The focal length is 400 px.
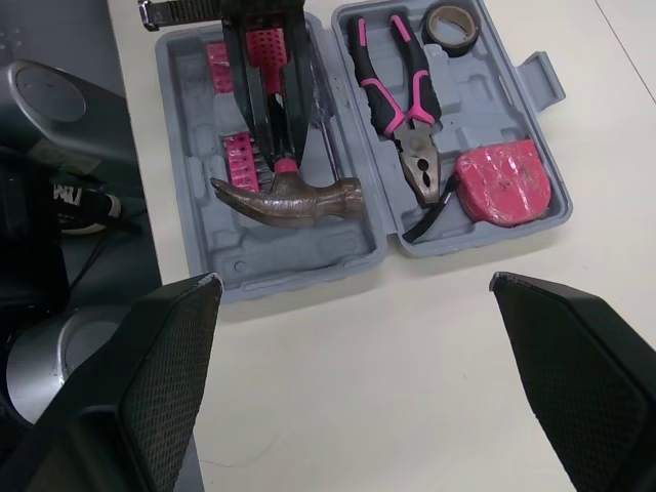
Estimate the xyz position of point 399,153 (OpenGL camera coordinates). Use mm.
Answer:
(48, 65, -272)

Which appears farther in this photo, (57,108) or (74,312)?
(57,108)

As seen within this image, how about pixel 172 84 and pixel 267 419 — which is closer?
pixel 267 419

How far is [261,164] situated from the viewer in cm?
26.0

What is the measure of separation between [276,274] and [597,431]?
19.2 cm

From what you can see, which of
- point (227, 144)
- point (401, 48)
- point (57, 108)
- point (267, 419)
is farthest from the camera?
point (57, 108)

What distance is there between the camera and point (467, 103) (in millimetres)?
289

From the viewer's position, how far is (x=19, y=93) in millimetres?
329

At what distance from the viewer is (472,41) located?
296 mm

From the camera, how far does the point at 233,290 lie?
9.04 inches

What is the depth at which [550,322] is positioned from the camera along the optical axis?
3.00 inches

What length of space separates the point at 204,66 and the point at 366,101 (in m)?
0.12

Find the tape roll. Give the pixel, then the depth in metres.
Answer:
(450, 23), 0.313 metres

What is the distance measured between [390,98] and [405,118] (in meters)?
0.02

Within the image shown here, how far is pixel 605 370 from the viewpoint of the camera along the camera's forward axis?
0.06 meters

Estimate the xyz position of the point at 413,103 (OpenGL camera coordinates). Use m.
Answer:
(0.059, 0.100, -0.274)

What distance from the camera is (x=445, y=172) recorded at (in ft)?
0.90

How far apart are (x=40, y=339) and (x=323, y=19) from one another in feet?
1.04
